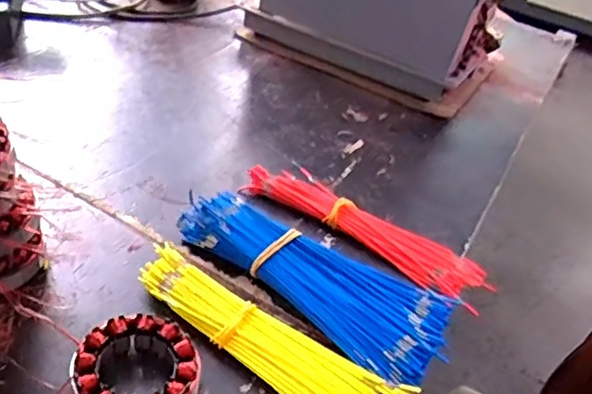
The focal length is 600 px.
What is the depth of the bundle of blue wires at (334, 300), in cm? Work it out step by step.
Edges: (178, 219), (443, 348)
Real size ~ 25.6 cm
Apparent size = sqrt((443 - 178)**2 + (348 - 219)**2) = 295 px
Distance from the camera = focal length * real size / apparent size = 600 * 25.6 / 295 = 52.1 cm
